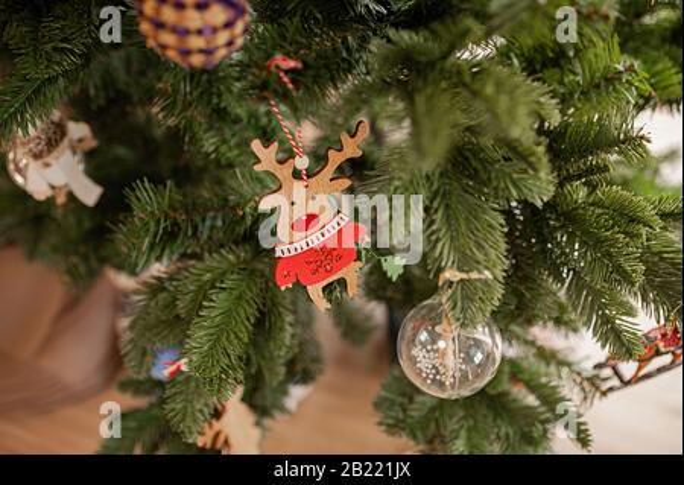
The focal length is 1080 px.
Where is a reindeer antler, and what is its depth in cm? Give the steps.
Location: (341, 158)
Opposite edges: (323, 186), (365, 120)
Apparent size = √((365 − 323)² + (186 − 120)²) = 78 px
True size ≈ 4.3 cm
Depth = focal length × true size ÷ apparent size = 1080 × 4.3 ÷ 78 = 59.5 cm
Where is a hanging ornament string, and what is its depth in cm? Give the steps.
Location: (286, 79)
Opposite edges: (278, 55), (306, 186)
Apparent size = √((306 − 278)² + (186 − 55)²) = 134 px
True size ≈ 7.6 cm
Depth = focal length × true size ÷ apparent size = 1080 × 7.6 ÷ 134 = 61.3 cm
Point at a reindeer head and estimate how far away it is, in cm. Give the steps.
Location: (301, 193)
Opposite edges: (277, 233), (365, 122)
Apparent size = √((365 − 277)² + (233 − 122)²) = 142 px
True size ≈ 7.8 cm
Depth = focal length × true size ÷ apparent size = 1080 × 7.8 ÷ 142 = 59.3 cm
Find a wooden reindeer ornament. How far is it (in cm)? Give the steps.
Location: (313, 219)
Opposite edges: (300, 157), (321, 309)
Apparent size = √((321 − 300)² + (309 − 157)²) = 153 px
True size ≈ 8.5 cm
Depth = focal length × true size ÷ apparent size = 1080 × 8.5 ÷ 153 = 60.0 cm
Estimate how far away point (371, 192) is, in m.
0.569
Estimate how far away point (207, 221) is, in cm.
66.4
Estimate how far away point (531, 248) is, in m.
0.641
